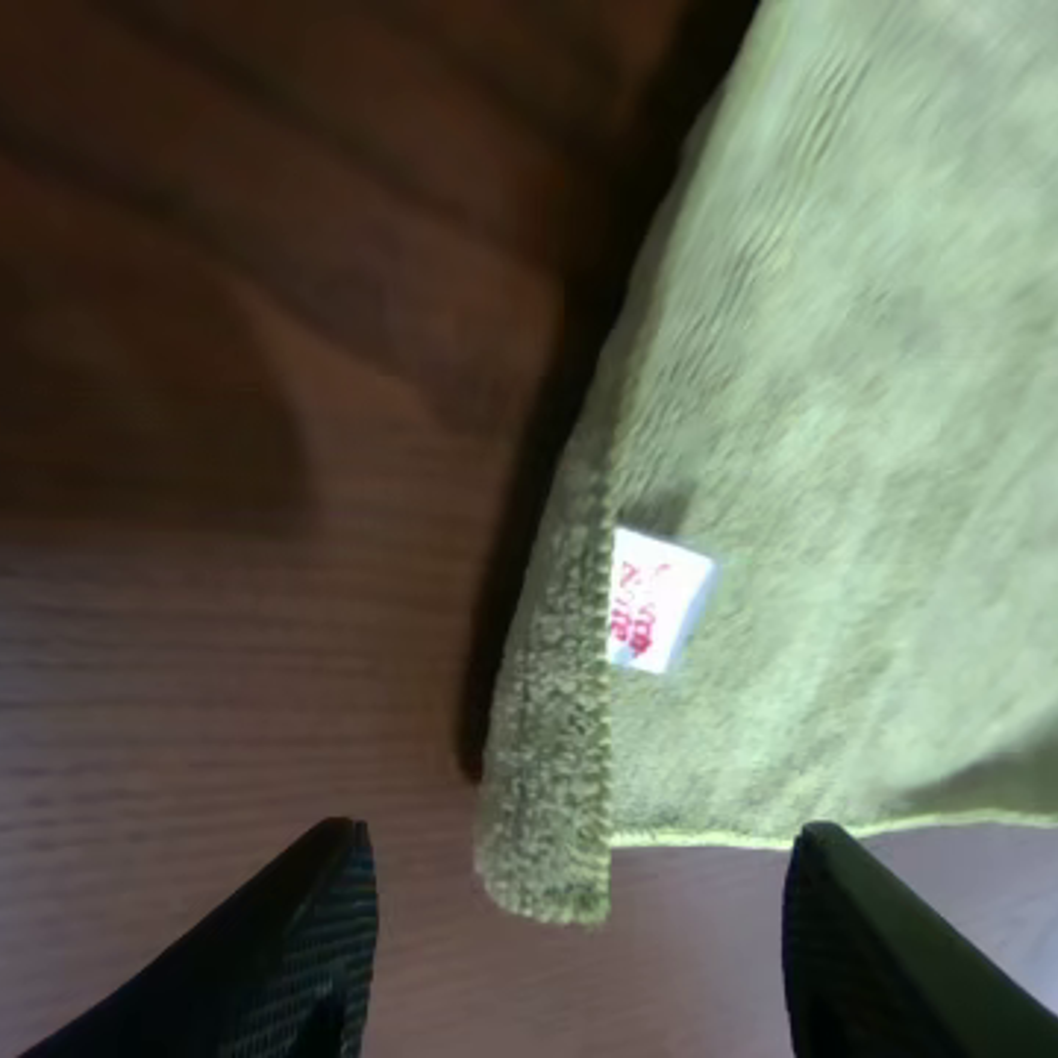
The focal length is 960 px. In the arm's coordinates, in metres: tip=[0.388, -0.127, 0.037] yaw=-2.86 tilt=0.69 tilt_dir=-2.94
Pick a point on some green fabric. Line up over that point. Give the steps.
Green fabric: at (1038, 224)
Spot straight below the gripper: (332, 642)
Offset right in the image ≈ 0.155 m
Offset up in the image ≈ 0.038 m
Image right, in the arm's axes = (cos(yaw), sin(yaw)) = (cos(-2.86), sin(-2.86)) = (-0.961, -0.278)
Image up, in the arm's axes = (-sin(yaw), cos(yaw)) = (0.278, -0.961)
Move = offset right * image right + offset up * image up = 0.155 * (-0.961, -0.278) + 0.038 * (0.278, -0.961) = (-0.138, -0.080) m
Goal = tip + move = (0.388, -0.127) + (-0.138, -0.080) = (0.250, -0.207) m
Distance to move = sqrt((-0.138)^2 + (-0.080)^2) = 0.160 m
Already lined up (within 0.02 m)? 0.160 >= 0.02, so no
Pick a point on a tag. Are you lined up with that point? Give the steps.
Tag: at (659, 571)
Spot straight below the gripper: (332, 642)
Offset right in the image ≈ 0.055 m
Offset up in the image ≈ -0.007 m (as if seen from straight overhead; perspective puts the point's pixel above the landing spot)
Image right, in the arm's axes = (cos(yaw), sin(yaw)) = (cos(-2.86), sin(-2.86)) = (-0.961, -0.278)
Image up, in the arm's axes = (-sin(yaw), cos(yaw)) = (0.278, -0.961)
Move = offset right * image right + offset up * image up = 0.055 * (-0.961, -0.278) + (-0.007) * (0.278, -0.961) = (-0.055, -0.009) m
Goal = tip + move = (0.388, -0.127) + (-0.055, -0.009) = (0.333, -0.136) m
Distance to move = sqrt((-0.055)^2 + (-0.009)^2) = 0.056 m
Lined up (within 0.02 m)? 0.056 >= 0.02, so no
